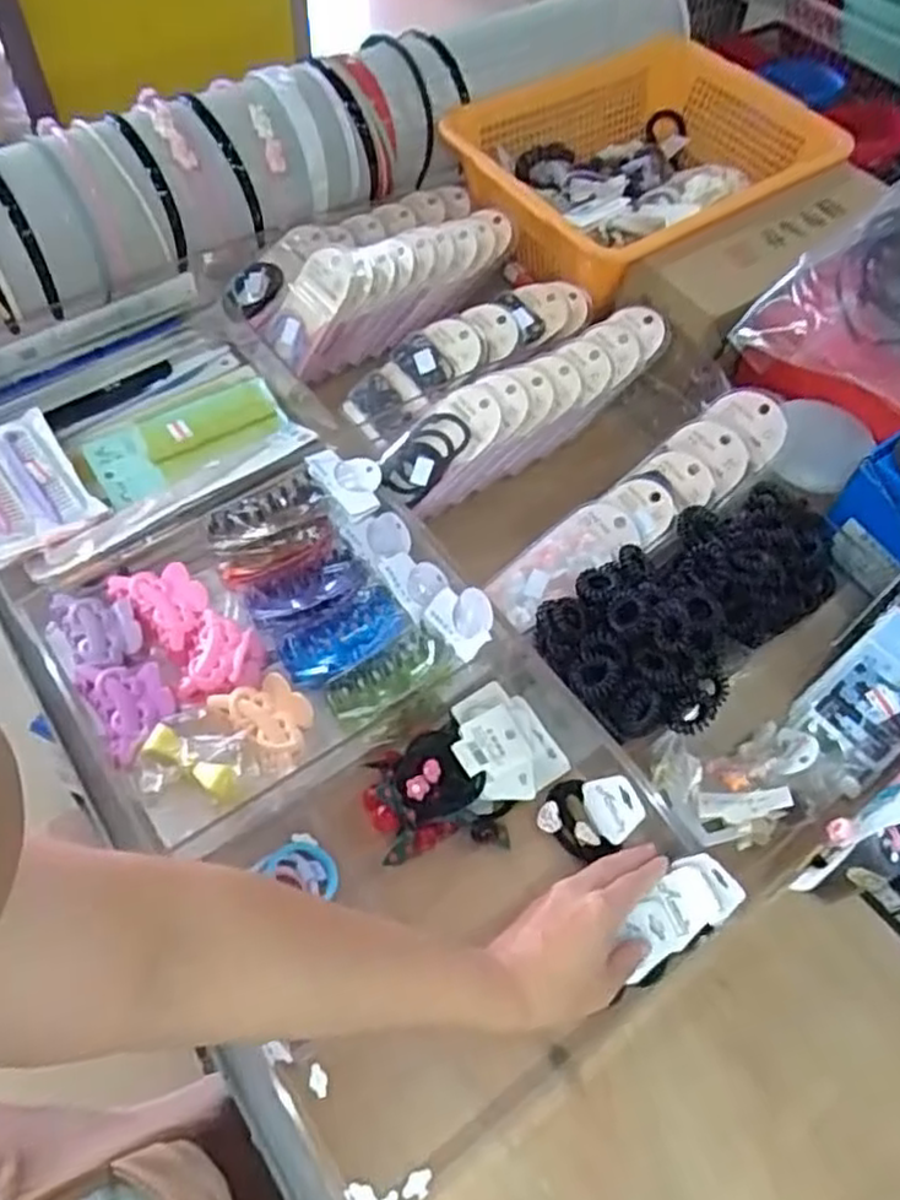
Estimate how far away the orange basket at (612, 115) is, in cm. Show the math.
Opposite edges: (521, 266), (794, 99)
True span ≈ 34.5 cm
Apparent span = sqrt((794 - 521)^2 + (266 - 99)^2) = 320 px
Focal length ≈ 820 px
Depth = focal length * true span / apparent span = 820 * 34.5 / 320 = 88.4 cm
